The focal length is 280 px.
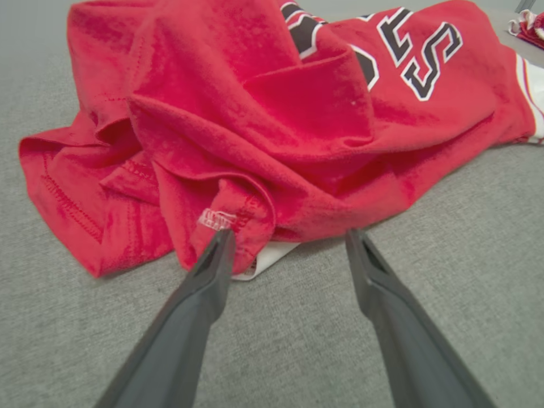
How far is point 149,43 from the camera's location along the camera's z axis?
123 mm

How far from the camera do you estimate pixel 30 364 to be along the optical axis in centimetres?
10.7

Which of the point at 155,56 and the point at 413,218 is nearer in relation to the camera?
the point at 155,56

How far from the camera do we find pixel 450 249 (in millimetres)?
140

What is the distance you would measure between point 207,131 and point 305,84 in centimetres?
4.7

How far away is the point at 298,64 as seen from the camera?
13.2cm

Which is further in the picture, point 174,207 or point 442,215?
point 442,215

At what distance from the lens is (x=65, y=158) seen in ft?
0.517

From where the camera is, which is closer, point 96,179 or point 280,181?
point 280,181

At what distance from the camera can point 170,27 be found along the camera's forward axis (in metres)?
0.123

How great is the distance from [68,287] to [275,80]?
0.419 ft

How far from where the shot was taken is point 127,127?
0.146 m

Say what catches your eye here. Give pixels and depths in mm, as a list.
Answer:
- garment (285, 114): 128 mm

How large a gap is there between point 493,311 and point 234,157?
0.144 m

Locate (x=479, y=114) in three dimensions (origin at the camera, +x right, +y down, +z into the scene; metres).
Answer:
(0.131, -0.057, 0.164)

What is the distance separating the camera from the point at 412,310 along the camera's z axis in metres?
0.066

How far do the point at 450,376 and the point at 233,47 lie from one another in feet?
0.481

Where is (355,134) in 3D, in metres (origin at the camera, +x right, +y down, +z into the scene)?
(0.037, -0.031, 0.123)
